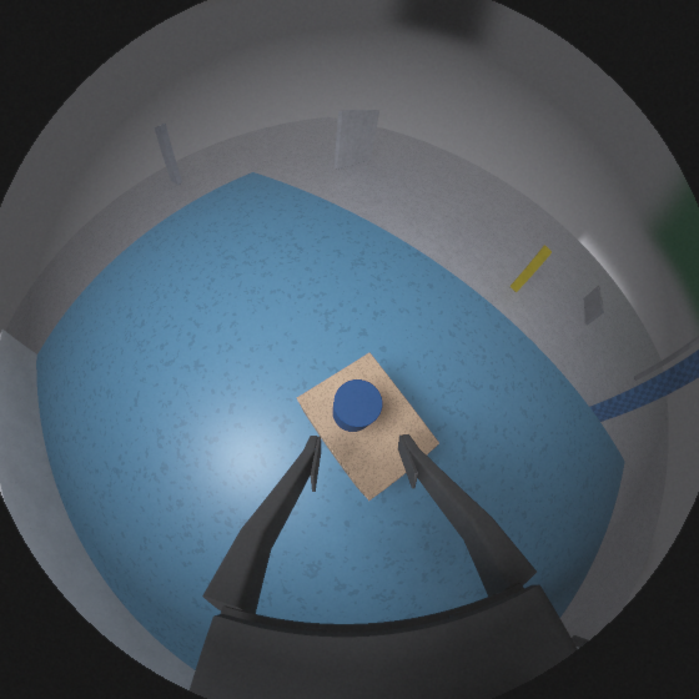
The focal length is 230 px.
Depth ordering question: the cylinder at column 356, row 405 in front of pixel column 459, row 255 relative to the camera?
yes
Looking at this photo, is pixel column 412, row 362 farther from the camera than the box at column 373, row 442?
yes
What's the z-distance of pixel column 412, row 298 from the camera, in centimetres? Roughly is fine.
33 cm
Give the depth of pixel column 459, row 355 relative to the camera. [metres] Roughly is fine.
0.30 m
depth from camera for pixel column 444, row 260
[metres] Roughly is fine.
1.33 m
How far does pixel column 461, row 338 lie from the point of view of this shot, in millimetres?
313 mm
